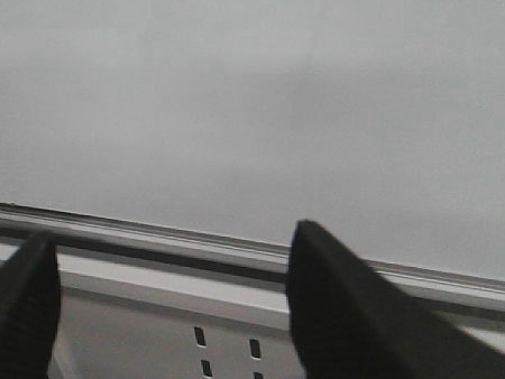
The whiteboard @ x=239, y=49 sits 13.6 cm from the gripper's fingertips.
